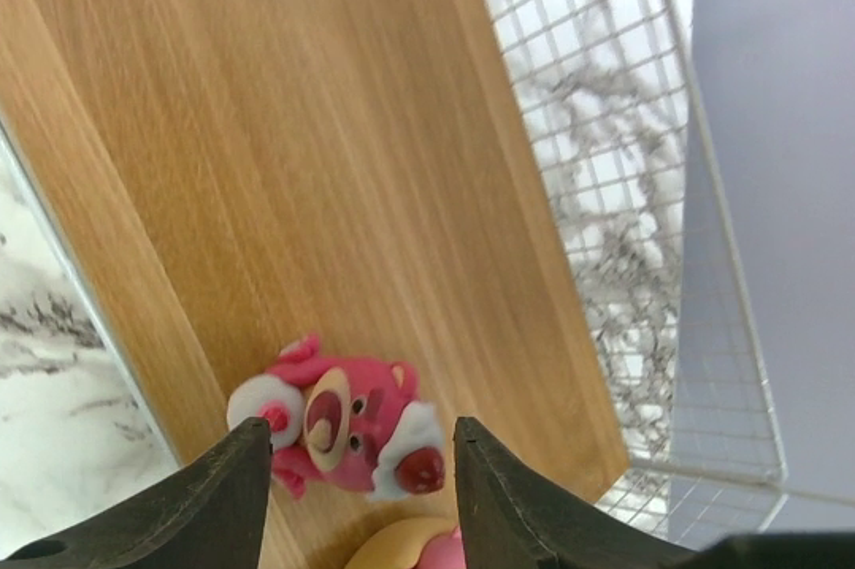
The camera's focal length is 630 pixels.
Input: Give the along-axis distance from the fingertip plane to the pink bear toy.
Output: Roughly 0.8 cm
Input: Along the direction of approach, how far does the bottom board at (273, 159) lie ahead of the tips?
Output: Roughly 9.7 cm
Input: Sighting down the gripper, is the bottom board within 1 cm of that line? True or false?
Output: False
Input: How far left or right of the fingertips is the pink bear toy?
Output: Left by 0.5 cm
